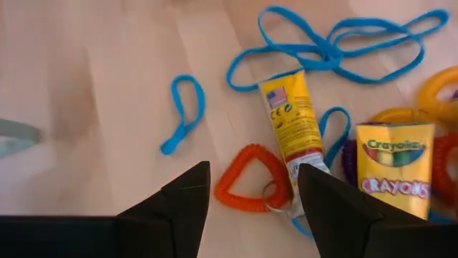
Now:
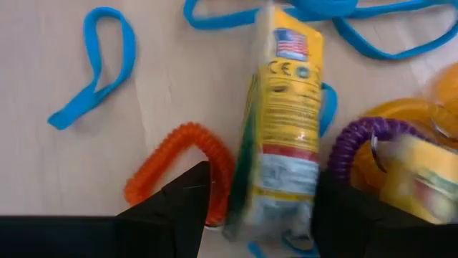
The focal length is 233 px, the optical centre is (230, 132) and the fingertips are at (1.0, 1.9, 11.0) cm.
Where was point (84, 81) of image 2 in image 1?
[174, 122]
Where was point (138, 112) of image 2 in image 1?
[211, 141]
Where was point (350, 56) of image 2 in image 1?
[350, 85]
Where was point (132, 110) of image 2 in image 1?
[207, 139]
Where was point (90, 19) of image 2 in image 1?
[174, 82]
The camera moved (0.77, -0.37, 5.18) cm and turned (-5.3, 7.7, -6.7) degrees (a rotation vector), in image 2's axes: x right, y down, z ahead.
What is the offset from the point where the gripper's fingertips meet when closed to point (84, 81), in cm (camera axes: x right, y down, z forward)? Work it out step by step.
In image 1: (174, 122)
Lens distortion: small
Corrected for the turn = (174, 122) rotated by (5.3, -7.7, 6.7) degrees = (142, 91)
Shift in x = 142 - 84 = 58 px
Pixels from centre = 142 - 230 = -88 px
Depth = (focal length * move right - pixels from centre * move ahead) / shift = (233 * 0.77 - (-88) * 5.18) / 58 = (179.41 - (-455.84)) / 58 = 635.25 / 58 = 11.0 cm
Right of the camera ~ -7.1 cm
Down from the camera ~ -2.4 cm
Offset = (right, down, depth) - fingertips = (-7.1, -2.4, 11.0) - (1.0, 1.9, 11.0) = (-8.1, -4.3, 0.0) cm
Between the fingers? no
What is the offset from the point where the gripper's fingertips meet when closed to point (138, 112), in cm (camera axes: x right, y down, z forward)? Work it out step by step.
In image 1: (211, 141)
Lens distortion: small
Corrected for the turn = (211, 141) rotated by (5.3, -7.7, 6.7) degrees = (179, 115)
Shift in x = 179 - 138 = 41 px
Pixels from centre = 179 - 230 = -51 px
Depth = (focal length * move right - pixels from centre * move ahead) / shift = (233 * 0.77 - (-51) * 5.18) / 41 = (179.41 - (-264.18)) / 41 = 443.59 / 41 = 10.8 cm
Right of the camera = (x - centre x) * depth / focal length = (138 - 230) * 10.8 / 233 = -4.3 cm
Down from the camera = (y - centre y) * depth / focal length = (112 - 132) * 10.8 / 233 = -0.9 cm
Offset = (right, down, depth) - fingertips = (-4.3, -0.9, 10.8) - (1.0, 1.9, 11.0) = (-5.3, -2.8, -0.2) cm
Between the fingers? no
